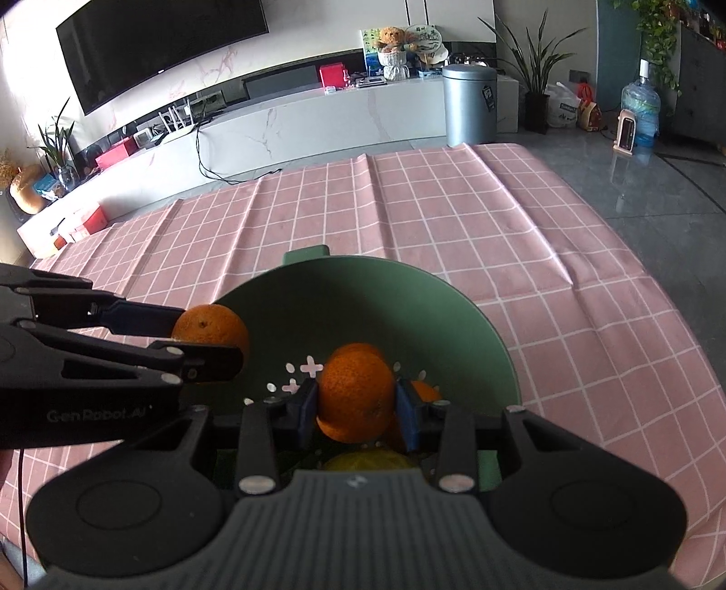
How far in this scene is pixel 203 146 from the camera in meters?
1.472

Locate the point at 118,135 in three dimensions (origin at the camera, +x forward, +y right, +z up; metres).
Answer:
(1.542, -1.505, 1.068)

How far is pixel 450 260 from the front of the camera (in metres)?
0.318

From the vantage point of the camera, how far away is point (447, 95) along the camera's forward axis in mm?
1272

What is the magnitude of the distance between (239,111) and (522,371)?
1.776 metres

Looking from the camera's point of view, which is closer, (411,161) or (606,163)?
(411,161)

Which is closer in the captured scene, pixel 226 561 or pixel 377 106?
pixel 226 561

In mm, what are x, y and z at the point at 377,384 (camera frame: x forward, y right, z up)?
(131, 8, -31)

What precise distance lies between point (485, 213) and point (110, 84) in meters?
2.062

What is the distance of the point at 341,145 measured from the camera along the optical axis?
1.566 metres

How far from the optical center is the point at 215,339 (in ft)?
0.529

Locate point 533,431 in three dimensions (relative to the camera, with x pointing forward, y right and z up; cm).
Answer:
(7.7, 4.6, -3.3)

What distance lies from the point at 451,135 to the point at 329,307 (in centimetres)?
146.7

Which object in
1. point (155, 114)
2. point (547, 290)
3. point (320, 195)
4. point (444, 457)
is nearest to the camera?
point (444, 457)

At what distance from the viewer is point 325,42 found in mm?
1359

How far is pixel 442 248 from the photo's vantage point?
1.089 feet

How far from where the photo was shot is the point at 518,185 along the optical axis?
1.307ft

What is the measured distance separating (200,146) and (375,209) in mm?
1528

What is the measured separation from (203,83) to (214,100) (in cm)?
12.9

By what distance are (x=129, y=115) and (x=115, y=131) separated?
168mm

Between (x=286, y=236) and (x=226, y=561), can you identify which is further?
(x=286, y=236)

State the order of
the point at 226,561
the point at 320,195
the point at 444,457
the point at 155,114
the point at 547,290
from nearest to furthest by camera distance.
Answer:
the point at 226,561 → the point at 444,457 → the point at 547,290 → the point at 320,195 → the point at 155,114

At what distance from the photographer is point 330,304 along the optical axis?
23.4 cm
